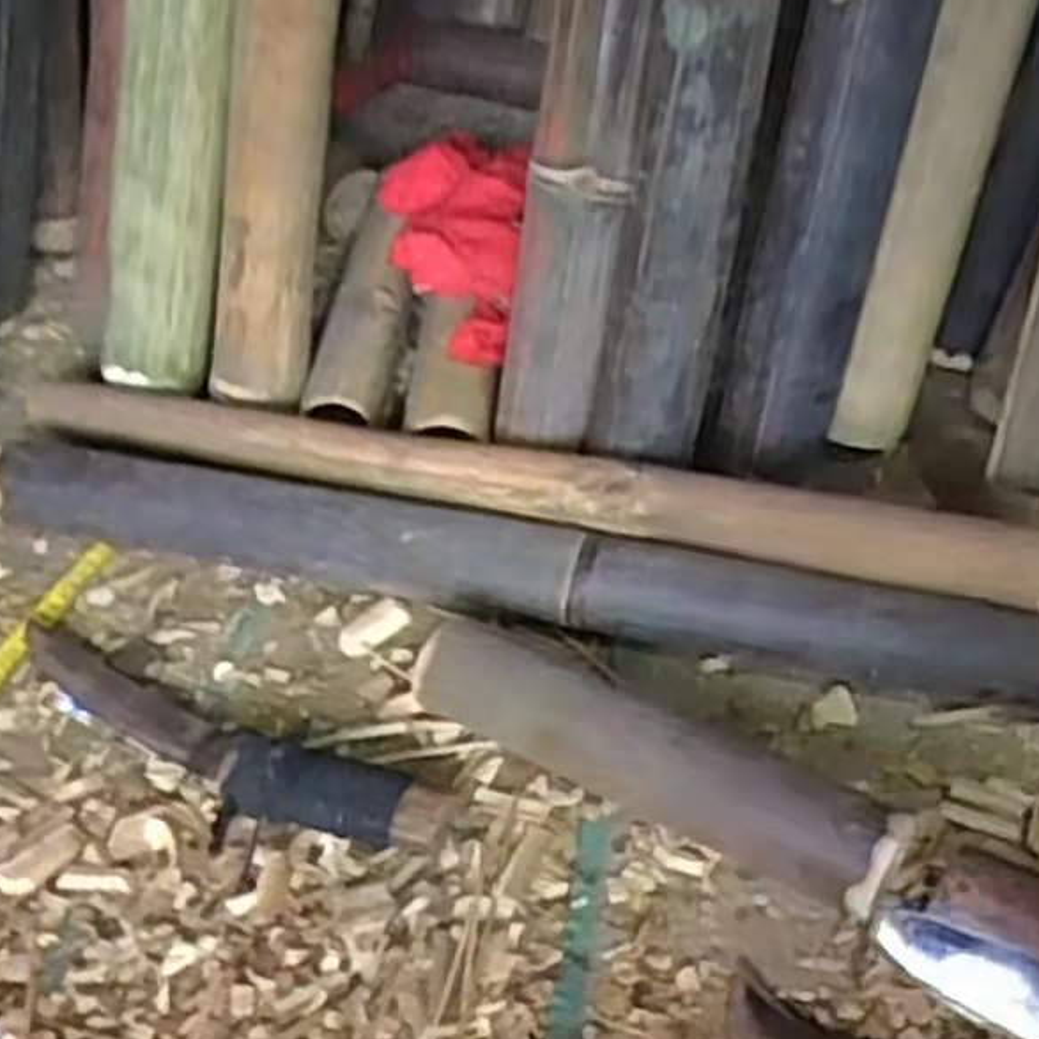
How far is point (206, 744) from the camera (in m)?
0.74
